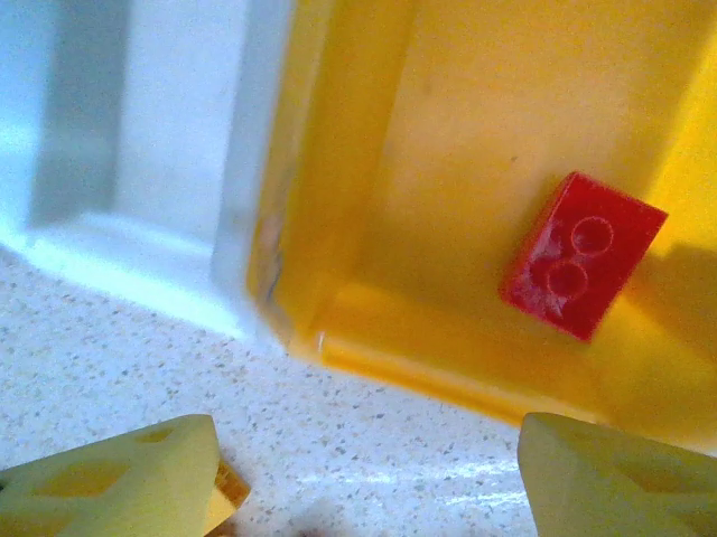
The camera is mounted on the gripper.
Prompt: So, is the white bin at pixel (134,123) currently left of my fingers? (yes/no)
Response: Yes

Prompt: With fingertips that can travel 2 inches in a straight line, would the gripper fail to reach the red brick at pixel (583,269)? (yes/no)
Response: Yes

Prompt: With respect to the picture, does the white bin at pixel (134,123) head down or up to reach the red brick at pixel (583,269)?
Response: down

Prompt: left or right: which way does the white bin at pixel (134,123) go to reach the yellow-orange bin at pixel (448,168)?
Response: right

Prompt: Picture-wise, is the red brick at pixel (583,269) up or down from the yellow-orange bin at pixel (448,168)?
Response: down

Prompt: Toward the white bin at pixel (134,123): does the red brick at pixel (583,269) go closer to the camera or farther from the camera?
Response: farther

